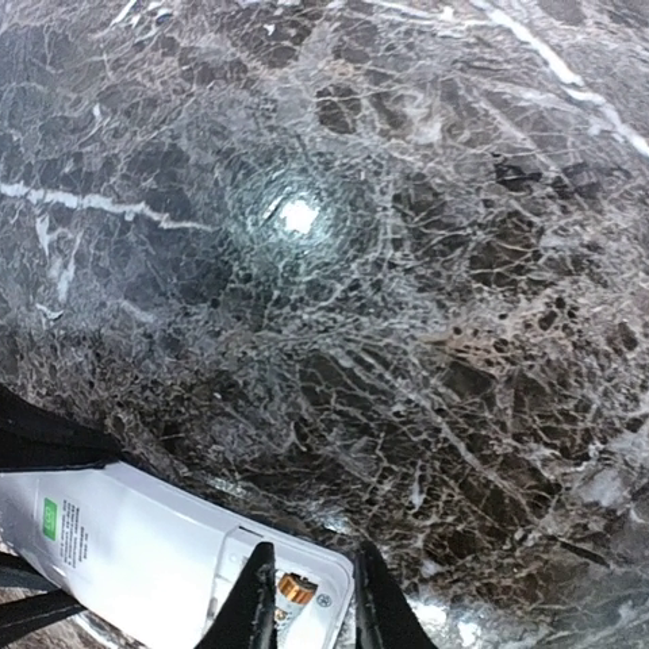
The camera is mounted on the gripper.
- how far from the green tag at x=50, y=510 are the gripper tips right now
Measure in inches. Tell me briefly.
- About 3.9 inches from the green tag at x=50, y=510.
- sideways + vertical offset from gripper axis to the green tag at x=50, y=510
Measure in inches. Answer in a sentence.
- Go 3.5 inches to the left and 1.1 inches down.
